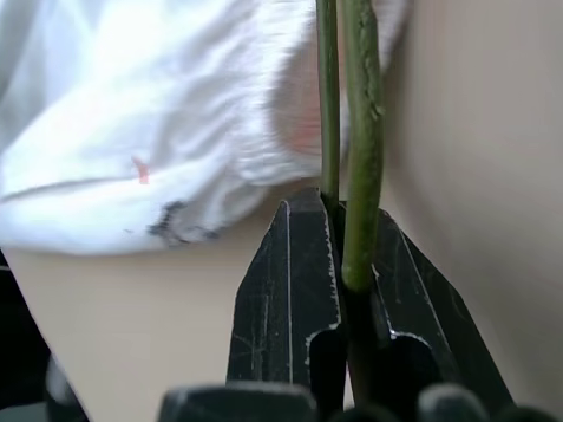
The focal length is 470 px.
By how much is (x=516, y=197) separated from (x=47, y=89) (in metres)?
0.230

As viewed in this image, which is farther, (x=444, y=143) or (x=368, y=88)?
(x=444, y=143)

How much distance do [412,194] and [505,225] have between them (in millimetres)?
27

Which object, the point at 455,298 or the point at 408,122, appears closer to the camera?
the point at 455,298

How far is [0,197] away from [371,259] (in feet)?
0.841

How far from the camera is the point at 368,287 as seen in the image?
66mm

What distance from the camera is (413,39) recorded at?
13.2 cm

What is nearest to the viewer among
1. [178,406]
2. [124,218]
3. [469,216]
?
[178,406]

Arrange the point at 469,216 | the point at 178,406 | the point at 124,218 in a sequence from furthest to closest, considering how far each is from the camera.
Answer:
1. the point at 124,218
2. the point at 469,216
3. the point at 178,406

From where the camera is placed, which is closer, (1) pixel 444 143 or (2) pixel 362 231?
(2) pixel 362 231

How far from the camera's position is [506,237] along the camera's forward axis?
0.119 meters

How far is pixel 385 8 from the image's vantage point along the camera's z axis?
130 millimetres

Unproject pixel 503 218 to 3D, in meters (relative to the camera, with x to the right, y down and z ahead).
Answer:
(0.058, 0.002, 0.120)

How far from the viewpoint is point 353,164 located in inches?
2.36

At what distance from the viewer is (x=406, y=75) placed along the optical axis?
0.134 m

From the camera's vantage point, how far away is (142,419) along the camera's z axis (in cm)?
21.3

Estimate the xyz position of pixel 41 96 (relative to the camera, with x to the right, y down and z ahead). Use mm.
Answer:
(-127, -61, 246)

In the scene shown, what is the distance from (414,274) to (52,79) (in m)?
0.235

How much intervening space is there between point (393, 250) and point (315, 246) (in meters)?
0.012

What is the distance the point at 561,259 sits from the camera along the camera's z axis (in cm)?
11.2

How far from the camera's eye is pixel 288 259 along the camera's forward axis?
0.222 feet

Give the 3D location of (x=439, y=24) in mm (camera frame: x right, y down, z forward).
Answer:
(45, -53, 127)

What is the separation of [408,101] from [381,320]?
89 mm
